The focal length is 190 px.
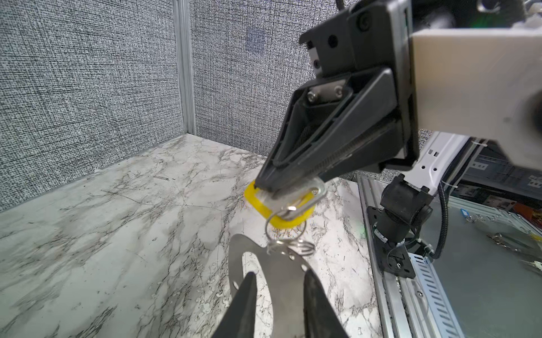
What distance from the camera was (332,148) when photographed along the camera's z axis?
0.306 ft

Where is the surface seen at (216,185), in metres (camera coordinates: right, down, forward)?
(-0.174, 0.032, 0.534)

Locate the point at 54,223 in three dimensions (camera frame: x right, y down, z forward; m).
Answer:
(-0.422, 0.087, 0.356)

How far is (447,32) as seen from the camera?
85 millimetres

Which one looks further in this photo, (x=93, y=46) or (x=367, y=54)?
(x=93, y=46)

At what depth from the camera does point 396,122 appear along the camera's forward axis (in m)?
0.103

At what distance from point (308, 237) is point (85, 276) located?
394mm

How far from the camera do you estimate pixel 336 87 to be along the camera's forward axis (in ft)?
0.361

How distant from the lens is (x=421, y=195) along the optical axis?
370 millimetres

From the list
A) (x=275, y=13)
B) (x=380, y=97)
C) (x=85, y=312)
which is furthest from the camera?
(x=275, y=13)

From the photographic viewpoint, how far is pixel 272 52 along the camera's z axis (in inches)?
25.47

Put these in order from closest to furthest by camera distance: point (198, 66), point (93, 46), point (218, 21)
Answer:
point (93, 46), point (218, 21), point (198, 66)

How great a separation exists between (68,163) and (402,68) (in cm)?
69.3

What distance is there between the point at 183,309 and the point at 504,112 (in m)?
0.371

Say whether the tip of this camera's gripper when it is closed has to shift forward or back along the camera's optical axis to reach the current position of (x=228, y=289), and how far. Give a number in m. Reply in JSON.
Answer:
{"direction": "back", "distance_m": 0.017}

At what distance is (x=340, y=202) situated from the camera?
0.566 meters

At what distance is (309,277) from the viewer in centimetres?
8.7

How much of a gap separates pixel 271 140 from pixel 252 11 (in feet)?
1.335

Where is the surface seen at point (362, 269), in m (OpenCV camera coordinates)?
(0.168, 0.183, 0.384)

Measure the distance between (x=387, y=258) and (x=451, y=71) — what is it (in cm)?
40.6

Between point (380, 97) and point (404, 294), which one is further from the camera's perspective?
point (404, 294)

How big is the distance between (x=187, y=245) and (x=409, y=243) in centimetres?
49.6

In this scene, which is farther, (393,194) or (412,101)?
(393,194)

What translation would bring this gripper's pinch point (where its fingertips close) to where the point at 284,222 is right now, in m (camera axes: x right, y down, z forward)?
(0.003, -0.032, -0.016)

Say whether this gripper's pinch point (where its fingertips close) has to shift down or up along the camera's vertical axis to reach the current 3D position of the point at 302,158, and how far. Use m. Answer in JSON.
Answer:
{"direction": "up", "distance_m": 0.058}

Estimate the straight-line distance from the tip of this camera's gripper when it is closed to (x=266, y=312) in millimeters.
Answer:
248

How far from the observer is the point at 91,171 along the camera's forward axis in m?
0.515
